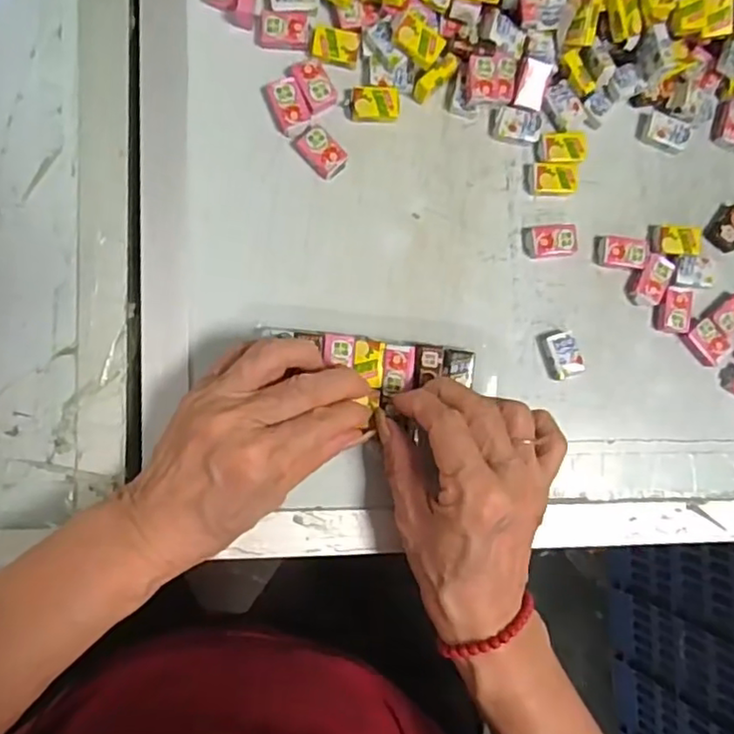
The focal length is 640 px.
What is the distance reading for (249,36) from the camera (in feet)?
1.17

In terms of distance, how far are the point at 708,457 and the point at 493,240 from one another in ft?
0.58

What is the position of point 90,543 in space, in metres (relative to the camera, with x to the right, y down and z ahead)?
(-0.123, 0.079, 0.280)

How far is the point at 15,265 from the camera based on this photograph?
332 millimetres

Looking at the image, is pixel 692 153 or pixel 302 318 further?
pixel 692 153

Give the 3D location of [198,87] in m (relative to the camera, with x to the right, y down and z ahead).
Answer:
(-0.091, -0.150, 0.349)

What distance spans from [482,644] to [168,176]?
0.28m

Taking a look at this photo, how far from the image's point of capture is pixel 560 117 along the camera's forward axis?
374 mm

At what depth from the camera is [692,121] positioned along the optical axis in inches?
15.07

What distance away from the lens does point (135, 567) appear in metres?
0.28

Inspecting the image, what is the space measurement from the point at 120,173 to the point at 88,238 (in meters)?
0.04

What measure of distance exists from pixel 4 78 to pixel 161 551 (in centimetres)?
25.8

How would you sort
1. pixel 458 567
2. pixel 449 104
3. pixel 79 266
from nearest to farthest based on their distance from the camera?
pixel 458 567 < pixel 79 266 < pixel 449 104

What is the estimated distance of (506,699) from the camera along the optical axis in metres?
0.29

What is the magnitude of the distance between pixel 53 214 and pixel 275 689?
0.931 feet

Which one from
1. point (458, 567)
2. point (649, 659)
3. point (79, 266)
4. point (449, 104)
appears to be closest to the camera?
point (458, 567)

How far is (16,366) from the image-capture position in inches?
12.93

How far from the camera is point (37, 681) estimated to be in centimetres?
26.9

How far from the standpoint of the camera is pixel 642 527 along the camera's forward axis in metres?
0.37

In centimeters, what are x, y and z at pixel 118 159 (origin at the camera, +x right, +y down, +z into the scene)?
(-13.2, -10.9, 34.2)

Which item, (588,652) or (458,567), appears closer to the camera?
(458,567)

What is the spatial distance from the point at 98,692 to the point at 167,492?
13.6 cm

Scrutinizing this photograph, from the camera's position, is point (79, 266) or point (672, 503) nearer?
point (79, 266)
